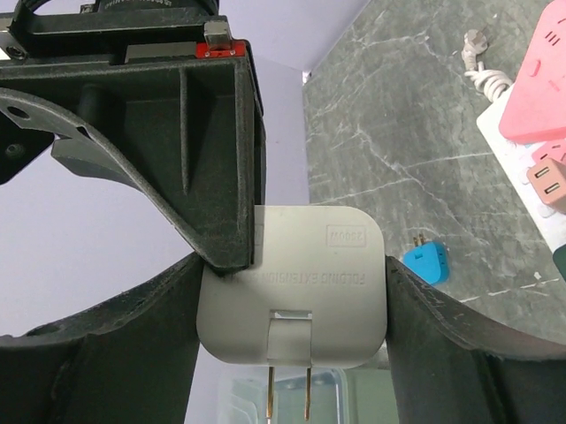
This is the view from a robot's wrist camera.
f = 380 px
In standard image coordinates, where y grows downward, which of the brown USB adapter at <562, 192> or the blue two-pin plug has the larger y value?
Answer: the blue two-pin plug
Suppose the blue two-pin plug is centered in the frame; which way should the camera turn to center the white adapter at <293, 313> instead, left or right?
Answer: left
If a laser dot intended for the blue two-pin plug fell on the white adapter at <293, 313>, would the dot be off to the left or right of where it should be?
Answer: left
If the brown USB adapter at <562, 192> were put where the blue two-pin plug is and the blue two-pin plug where the brown USB adapter at <562, 192> is, would the blue two-pin plug be moving away from the camera?
Answer: no
If someone viewed this photo upside down, would the brown USB adapter at <562, 192> look higher than the blue two-pin plug to them?
Answer: no
